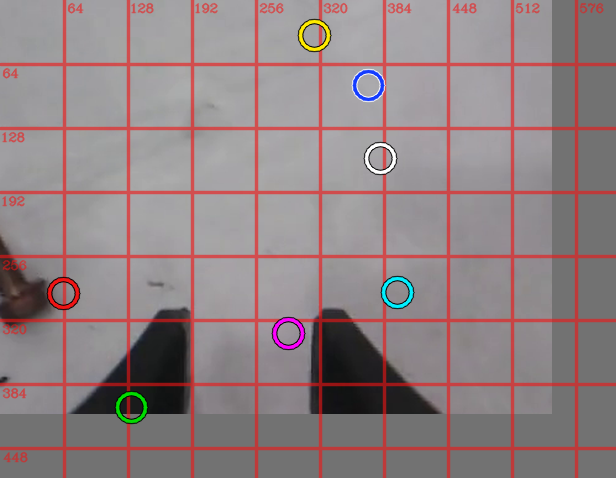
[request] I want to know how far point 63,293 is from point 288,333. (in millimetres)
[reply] 79mm
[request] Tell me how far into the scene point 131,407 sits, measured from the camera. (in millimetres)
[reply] 79mm
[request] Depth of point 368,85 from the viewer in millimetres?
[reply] 216mm
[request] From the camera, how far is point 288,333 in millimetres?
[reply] 219mm
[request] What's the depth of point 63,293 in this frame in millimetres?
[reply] 208mm
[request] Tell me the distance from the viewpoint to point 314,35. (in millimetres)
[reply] 211mm
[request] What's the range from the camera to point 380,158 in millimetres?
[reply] 219mm
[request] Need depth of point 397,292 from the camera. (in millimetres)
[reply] 223mm
